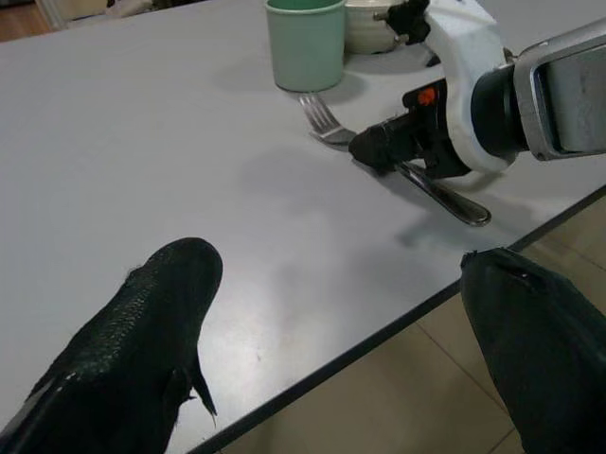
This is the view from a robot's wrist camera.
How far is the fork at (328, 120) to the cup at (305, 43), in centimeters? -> ~7.7 centimeters
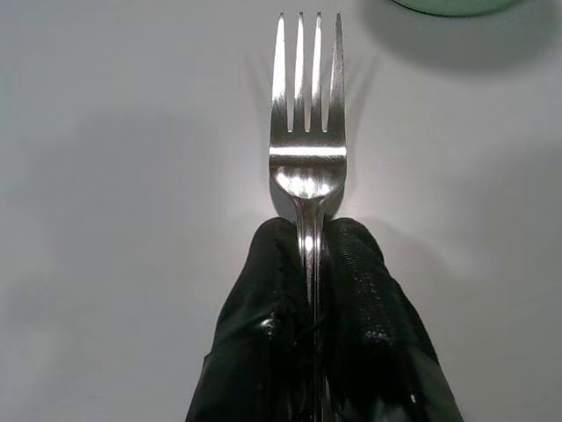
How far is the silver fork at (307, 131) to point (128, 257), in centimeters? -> ~6.9 centimeters
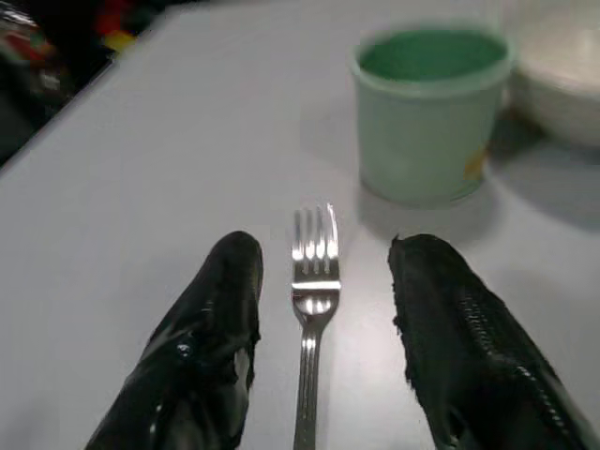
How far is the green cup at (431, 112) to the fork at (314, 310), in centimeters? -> ~11.6 centimeters
